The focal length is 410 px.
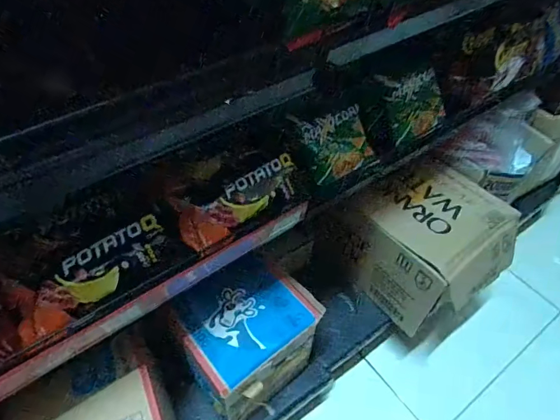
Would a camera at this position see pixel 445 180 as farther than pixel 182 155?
Yes

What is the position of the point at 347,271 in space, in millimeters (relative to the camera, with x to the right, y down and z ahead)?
(146, 133, 893)

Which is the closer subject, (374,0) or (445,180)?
(374,0)

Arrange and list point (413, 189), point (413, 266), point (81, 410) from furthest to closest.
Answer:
1. point (413, 189)
2. point (413, 266)
3. point (81, 410)

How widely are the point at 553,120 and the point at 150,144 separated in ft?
3.071

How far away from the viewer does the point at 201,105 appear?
0.583m

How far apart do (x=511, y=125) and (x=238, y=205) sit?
71.0 cm

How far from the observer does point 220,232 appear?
1.741 feet

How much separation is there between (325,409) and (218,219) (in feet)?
2.504

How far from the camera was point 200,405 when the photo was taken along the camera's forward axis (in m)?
0.767

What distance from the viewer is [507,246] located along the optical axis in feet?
2.785

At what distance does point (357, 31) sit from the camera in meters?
0.609

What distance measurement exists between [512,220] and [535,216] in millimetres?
505

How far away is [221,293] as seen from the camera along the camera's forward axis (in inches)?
26.68

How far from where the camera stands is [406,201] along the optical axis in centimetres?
86.1

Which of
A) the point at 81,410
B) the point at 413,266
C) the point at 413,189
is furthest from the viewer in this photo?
the point at 413,189

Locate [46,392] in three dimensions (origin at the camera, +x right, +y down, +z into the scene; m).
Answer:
(-0.327, 0.256, 0.564)

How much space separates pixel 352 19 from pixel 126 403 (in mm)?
637

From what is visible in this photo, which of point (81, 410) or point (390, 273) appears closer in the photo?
point (81, 410)

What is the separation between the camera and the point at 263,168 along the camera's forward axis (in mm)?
580

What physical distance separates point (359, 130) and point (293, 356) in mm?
398

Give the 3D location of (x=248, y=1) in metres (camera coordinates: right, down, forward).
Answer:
(-0.044, -0.286, 0.559)

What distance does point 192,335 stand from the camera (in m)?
0.639
